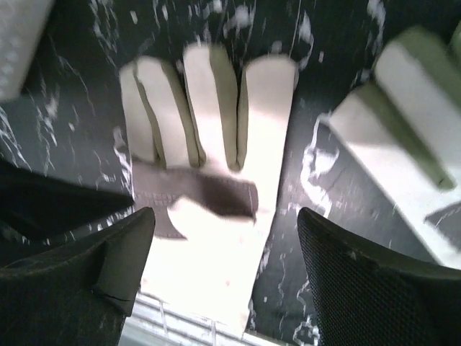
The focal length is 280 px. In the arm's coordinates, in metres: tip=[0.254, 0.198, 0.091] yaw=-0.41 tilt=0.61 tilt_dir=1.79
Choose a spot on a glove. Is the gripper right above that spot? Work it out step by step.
Glove: at (210, 156)
Going straight down, the gripper lands at: (263, 170)
Error right in the image ≈ -0.040 m
Error up in the image ≈ 0.007 m
Image right, in the arm's axes = (cos(yaw), sin(yaw)) = (cos(-0.41), sin(-0.41)) = (0.917, -0.399)
Image up, in the arm's axes = (-sin(yaw), cos(yaw)) = (0.399, 0.917)
Move = error right × image right + error up × image up = -0.040 × (0.917, -0.399) + 0.007 × (0.399, 0.917) = (-0.034, 0.022) m
Goal = tip + move = (0.254, 0.198) + (-0.034, 0.022) = (0.220, 0.220) m
Distance to move = √((-0.034)² + 0.022²) = 0.040 m
Lined up (within 0.02 m)? 0.040 ≥ 0.02, so no
